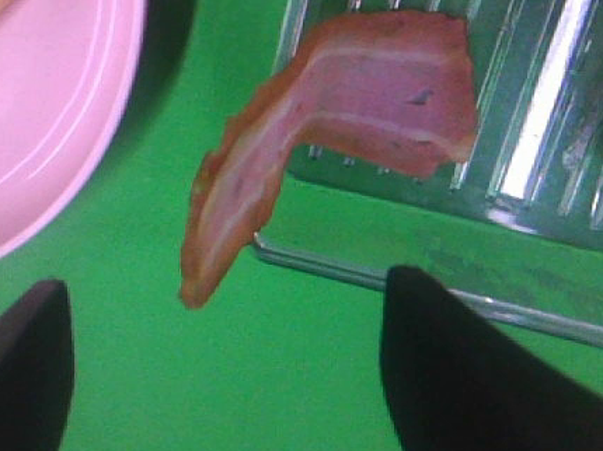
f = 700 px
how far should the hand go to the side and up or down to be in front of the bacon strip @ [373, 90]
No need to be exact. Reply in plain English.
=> 45 mm right and 17 mm up, then it's aligned.
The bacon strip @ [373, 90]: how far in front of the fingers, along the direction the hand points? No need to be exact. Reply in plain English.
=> Roughly 82 mm.
